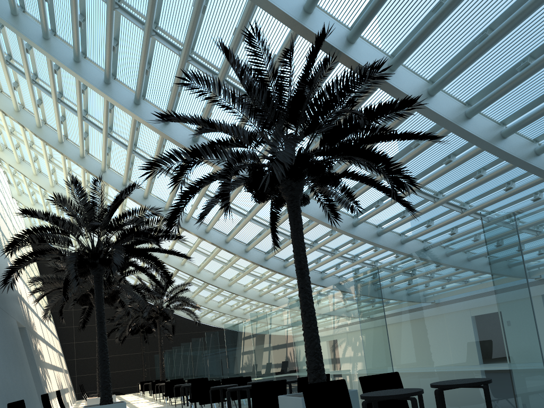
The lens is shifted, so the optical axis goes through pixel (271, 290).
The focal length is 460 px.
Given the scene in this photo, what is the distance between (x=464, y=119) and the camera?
371 inches

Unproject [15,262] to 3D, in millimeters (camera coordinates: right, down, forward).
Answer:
(-6290, -675, 11366)

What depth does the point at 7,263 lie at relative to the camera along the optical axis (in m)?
15.2

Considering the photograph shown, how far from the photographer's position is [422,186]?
12166 millimetres

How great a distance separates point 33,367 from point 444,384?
1363 cm

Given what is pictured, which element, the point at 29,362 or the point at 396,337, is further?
the point at 29,362

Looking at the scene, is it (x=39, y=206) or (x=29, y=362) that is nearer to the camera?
(x=29, y=362)

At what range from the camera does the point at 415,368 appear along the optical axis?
284 inches

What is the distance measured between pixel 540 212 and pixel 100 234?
9.93 metres

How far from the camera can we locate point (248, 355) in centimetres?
1492

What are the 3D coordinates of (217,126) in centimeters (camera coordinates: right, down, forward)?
(-92, -273, 772)

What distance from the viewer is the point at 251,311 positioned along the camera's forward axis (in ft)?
102

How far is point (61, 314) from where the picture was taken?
18.4 m

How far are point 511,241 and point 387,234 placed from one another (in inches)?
416

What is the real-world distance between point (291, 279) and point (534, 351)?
17383 mm

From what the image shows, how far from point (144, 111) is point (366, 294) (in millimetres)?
9349

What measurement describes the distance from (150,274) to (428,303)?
9155 mm

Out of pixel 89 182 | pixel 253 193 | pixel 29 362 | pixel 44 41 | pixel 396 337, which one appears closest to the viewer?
pixel 396 337

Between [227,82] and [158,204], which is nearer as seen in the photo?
[227,82]

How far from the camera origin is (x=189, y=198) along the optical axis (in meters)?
8.34

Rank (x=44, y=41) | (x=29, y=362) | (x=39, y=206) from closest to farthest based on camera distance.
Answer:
(x=44, y=41)
(x=29, y=362)
(x=39, y=206)

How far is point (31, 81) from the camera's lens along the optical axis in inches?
607

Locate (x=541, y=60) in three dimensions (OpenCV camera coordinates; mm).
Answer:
(4563, -3882, 7840)
